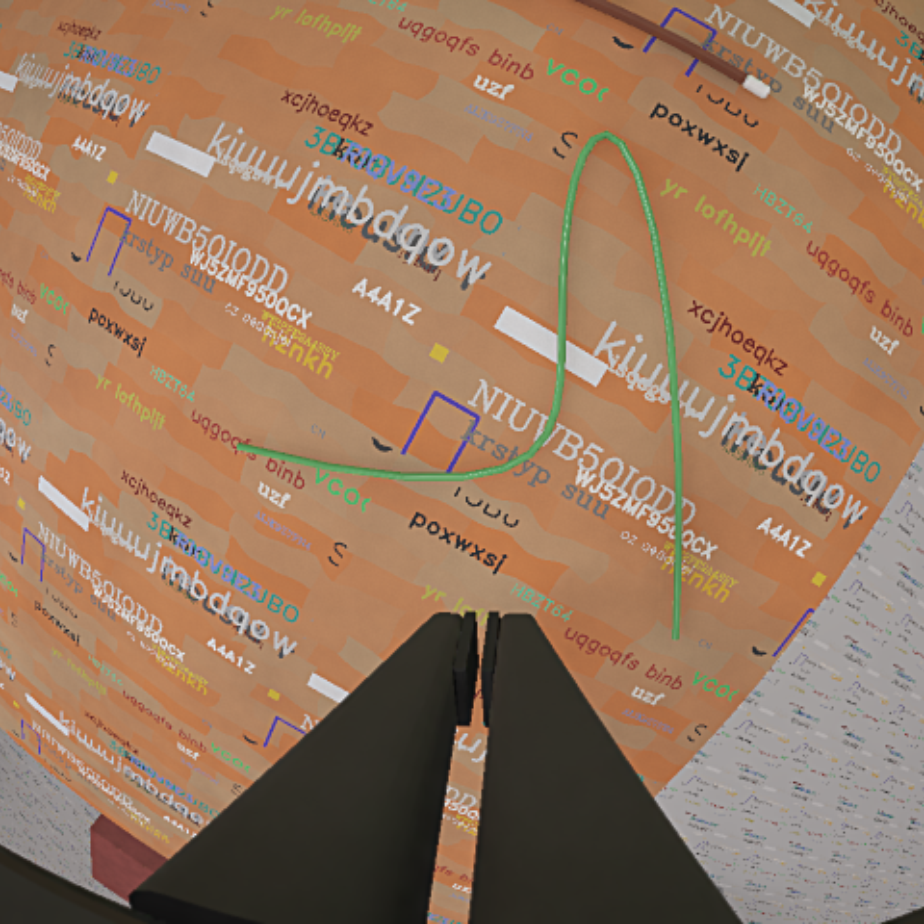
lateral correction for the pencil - right
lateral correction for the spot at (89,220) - left
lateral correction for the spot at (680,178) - right
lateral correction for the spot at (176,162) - left
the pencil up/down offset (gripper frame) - 0.198 metres up
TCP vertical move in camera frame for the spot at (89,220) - up
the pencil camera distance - 0.200 metres
